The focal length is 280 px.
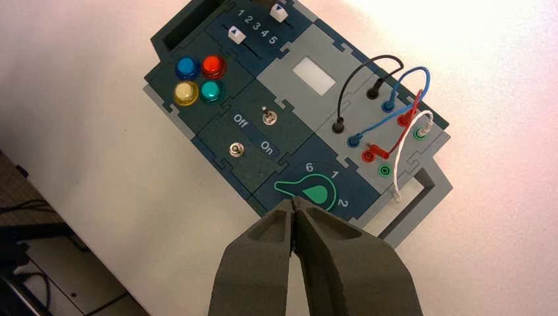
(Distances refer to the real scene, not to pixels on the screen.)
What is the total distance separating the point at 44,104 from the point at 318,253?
580 mm

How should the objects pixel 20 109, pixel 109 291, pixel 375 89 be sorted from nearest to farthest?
pixel 375 89 → pixel 20 109 → pixel 109 291

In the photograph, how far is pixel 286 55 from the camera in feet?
1.12

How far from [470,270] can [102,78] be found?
2.037ft

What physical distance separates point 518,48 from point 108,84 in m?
0.63

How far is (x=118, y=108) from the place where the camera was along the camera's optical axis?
0.46 meters

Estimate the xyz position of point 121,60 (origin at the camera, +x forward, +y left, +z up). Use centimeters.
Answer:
(47.4, 26.1, 16.8)

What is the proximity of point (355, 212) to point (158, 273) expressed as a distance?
0.969 ft

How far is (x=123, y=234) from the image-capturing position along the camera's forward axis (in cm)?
42.0

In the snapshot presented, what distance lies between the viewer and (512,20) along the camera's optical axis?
0.40 meters

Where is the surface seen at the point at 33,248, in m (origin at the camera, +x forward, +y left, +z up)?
(0.544, 0.474, -0.175)

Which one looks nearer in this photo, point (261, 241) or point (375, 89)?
point (261, 241)

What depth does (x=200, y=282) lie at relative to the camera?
39.2 centimetres

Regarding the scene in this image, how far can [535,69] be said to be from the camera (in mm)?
387

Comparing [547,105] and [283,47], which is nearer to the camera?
[283,47]

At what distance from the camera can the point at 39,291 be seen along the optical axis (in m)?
0.47

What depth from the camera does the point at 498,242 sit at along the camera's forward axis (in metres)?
0.35

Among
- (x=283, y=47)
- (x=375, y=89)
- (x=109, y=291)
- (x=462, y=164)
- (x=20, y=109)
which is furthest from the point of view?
(x=109, y=291)

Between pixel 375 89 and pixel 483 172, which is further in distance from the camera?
pixel 483 172

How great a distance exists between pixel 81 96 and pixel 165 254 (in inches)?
12.03

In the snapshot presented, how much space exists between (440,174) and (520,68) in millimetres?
242

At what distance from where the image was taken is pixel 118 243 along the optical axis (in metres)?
0.42

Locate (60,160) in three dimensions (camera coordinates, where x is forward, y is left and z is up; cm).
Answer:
(45.6, 35.3, -0.2)
